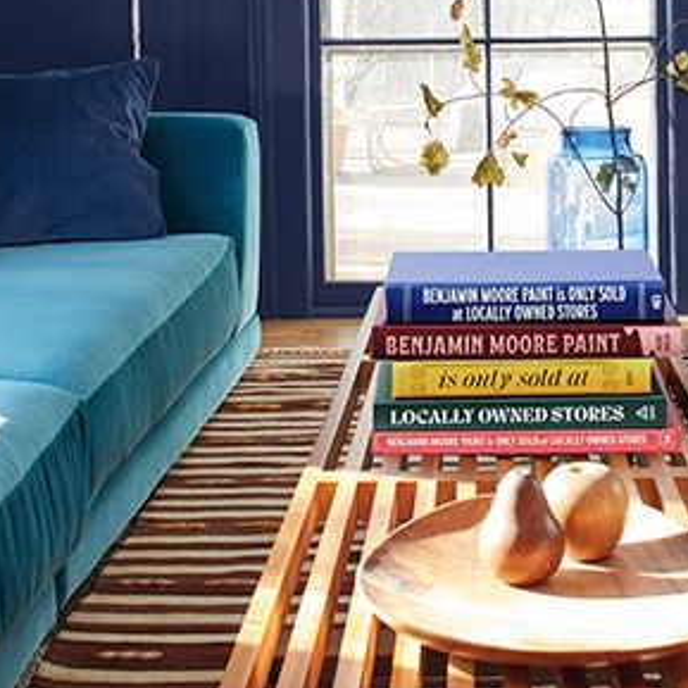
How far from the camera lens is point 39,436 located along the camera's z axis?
211 cm

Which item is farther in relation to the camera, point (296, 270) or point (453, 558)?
point (296, 270)

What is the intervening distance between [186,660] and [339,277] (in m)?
3.21

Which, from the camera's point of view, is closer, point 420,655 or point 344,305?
point 420,655

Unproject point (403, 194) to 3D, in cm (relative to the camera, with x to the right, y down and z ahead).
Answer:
(19, -48, 545)

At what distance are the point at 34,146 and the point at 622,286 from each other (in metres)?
2.35

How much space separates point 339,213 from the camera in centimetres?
549

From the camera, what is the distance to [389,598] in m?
1.36

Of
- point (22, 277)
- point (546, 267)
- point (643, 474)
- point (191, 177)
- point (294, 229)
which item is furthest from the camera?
point (294, 229)

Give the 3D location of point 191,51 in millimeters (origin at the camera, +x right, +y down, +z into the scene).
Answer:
(-476, -915, 5311)

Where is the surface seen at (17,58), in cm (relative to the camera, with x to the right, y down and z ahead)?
(-101, -89, 533)

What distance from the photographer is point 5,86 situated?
13.5 feet

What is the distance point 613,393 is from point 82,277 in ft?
5.16

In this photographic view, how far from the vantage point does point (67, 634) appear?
2502 mm

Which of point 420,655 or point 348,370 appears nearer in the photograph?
point 420,655

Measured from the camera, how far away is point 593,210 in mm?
5021

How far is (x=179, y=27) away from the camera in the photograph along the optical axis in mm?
5301

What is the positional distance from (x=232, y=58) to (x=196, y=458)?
2.07m

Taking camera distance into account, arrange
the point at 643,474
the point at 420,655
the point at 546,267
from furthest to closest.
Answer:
the point at 546,267 > the point at 643,474 > the point at 420,655

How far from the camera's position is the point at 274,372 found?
177 inches

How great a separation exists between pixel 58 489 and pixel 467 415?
566 millimetres

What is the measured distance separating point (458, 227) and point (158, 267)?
2.21 m

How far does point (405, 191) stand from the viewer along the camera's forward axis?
546cm
